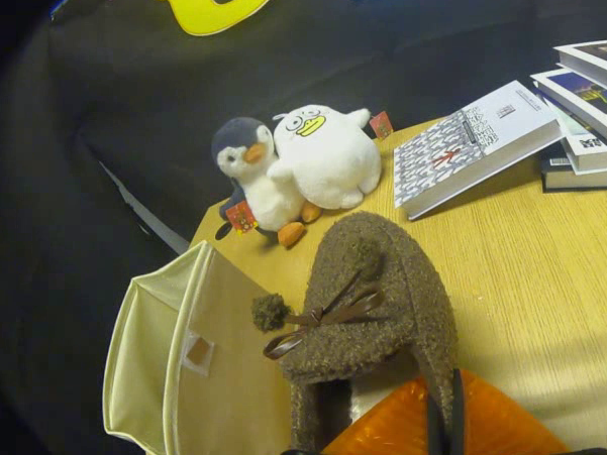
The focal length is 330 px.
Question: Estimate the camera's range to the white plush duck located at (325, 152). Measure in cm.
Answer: 49.0 cm from the camera.

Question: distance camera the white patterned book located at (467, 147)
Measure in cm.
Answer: Estimated at 37.6 cm.

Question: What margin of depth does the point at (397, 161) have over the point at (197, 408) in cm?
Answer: The gap is 26.1 cm.

